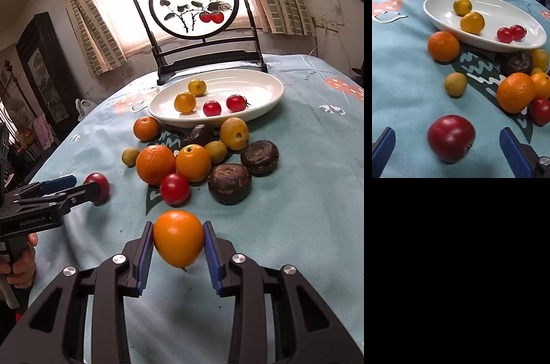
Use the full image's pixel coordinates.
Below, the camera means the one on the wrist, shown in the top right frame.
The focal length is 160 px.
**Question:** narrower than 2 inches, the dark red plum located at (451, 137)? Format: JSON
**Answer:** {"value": true}

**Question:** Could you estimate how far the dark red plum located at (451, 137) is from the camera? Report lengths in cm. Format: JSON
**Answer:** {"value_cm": 11.3}

